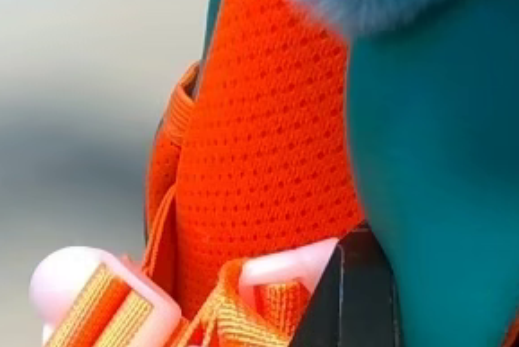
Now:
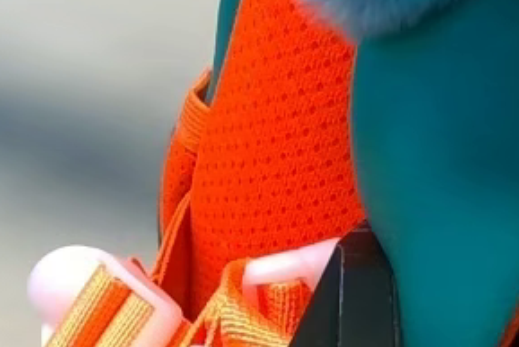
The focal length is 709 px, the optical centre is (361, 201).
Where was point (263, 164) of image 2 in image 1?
[246, 164]
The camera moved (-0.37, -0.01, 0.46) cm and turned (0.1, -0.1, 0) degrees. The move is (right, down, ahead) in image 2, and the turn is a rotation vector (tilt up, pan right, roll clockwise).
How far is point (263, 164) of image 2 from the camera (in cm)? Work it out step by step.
Match in image 1: (246, 164)
Lens distortion: small
With the camera's turn undone = (246, 164) rotated by (-0.1, 0.1, 0) degrees = (247, 165)
Shift in x = 247 - 263 = -16 px
Pixels from centre = 247 - 361 = -114 px
Depth = (focal length * move right - pixels from centre * move ahead) / shift = (709 * (-0.37) - (-114) * 0.46) / (-16) = (-262.33 - (-52.44)) / (-16) = -209.89 / (-16) = 13.1 cm
